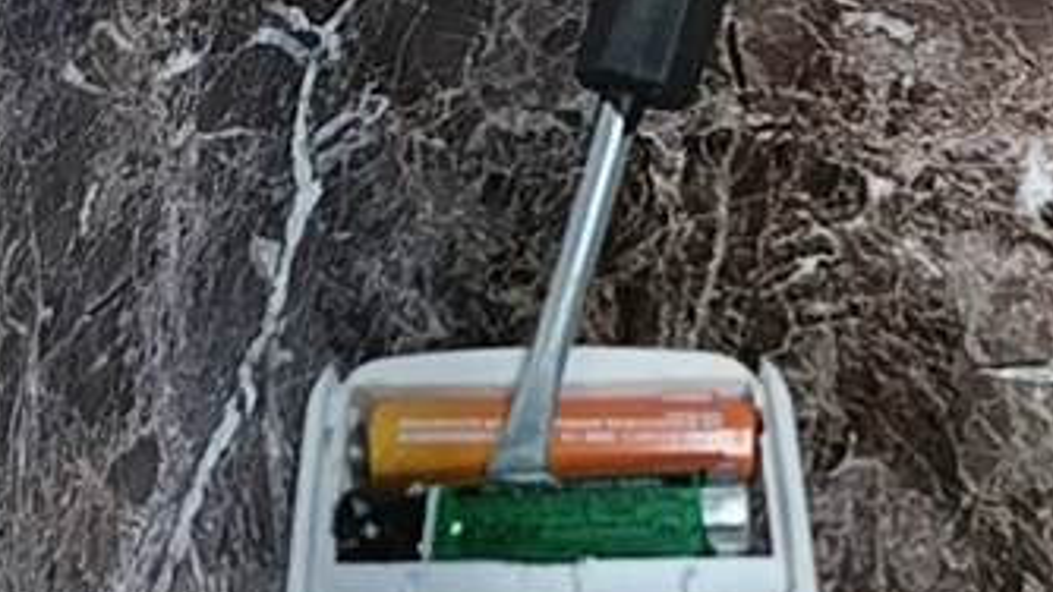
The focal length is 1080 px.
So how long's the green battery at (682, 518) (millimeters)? It measures roughly 32 mm.
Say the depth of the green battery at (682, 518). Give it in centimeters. The green battery at (682, 518) sits about 10.9 cm away.
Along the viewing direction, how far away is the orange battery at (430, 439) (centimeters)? Around 11.5 cm.
